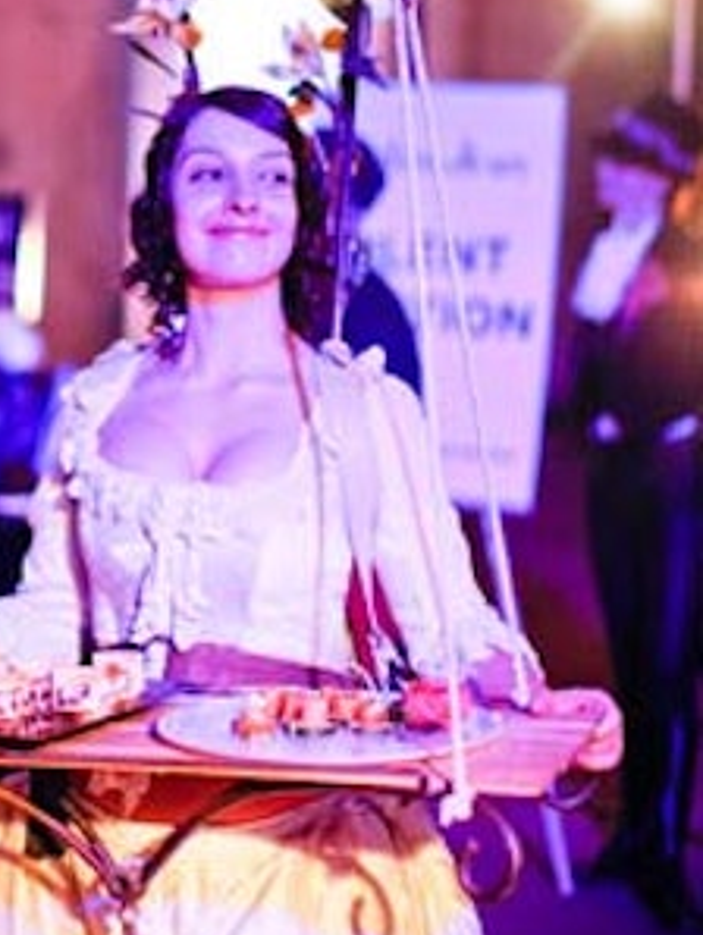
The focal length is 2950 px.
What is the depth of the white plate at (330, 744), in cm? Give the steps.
Edges: (151, 724), (497, 737)
True size: about 36.2 cm
Apparent size = sqrt((497 - 151)^2 + (737 - 724)^2) = 346 px
Depth = focal length * true size / apparent size = 2950 * 36.2 / 346 = 308.6 cm
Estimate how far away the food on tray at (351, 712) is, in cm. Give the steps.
Edges: (236, 714), (470, 705)
True size: about 25.3 cm
Apparent size = sqrt((470 - 236)^2 + (714 - 705)^2) = 234 px
Depth = focal length * true size / apparent size = 2950 * 25.3 / 234 = 319.0 cm
